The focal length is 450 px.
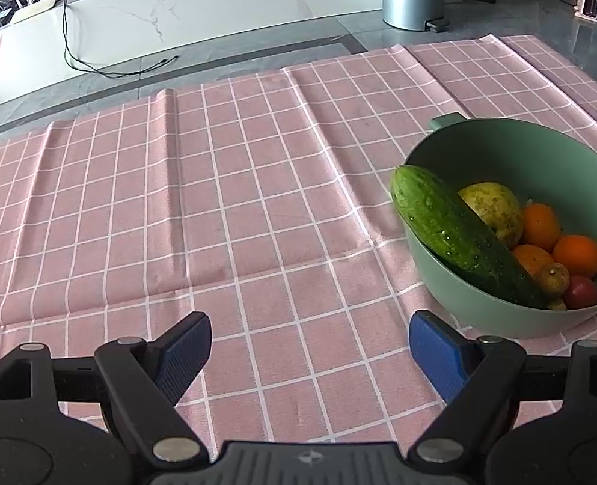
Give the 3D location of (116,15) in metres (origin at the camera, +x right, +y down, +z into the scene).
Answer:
(-0.673, -0.814, 1.388)

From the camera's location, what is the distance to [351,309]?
0.334 m

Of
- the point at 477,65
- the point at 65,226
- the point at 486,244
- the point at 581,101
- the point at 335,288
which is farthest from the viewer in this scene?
the point at 477,65

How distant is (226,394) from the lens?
297 millimetres

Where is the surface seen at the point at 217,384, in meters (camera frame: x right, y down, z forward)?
(-0.057, 0.100, 0.303)

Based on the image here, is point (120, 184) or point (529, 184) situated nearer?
point (529, 184)

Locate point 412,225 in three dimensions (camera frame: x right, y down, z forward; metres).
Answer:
(0.067, -0.010, 0.260)

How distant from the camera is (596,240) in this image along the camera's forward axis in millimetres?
315

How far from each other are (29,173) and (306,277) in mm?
380

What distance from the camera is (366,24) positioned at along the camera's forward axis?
5.104 ft

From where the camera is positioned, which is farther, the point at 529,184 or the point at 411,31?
the point at 411,31

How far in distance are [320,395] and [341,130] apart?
0.959 feet

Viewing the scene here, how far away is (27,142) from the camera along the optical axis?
0.531 metres

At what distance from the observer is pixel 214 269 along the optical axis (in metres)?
0.366

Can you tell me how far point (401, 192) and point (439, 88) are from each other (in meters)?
0.324

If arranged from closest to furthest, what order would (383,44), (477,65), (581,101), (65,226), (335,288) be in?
(335,288) < (65,226) < (581,101) < (477,65) < (383,44)

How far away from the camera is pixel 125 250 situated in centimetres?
39.0

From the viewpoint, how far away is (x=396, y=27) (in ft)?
5.013

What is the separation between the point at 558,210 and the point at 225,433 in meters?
0.328

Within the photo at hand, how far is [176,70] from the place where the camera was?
4.726 ft

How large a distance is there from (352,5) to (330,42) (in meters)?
0.293

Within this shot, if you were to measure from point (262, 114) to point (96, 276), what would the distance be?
0.874ft

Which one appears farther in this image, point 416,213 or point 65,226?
point 65,226
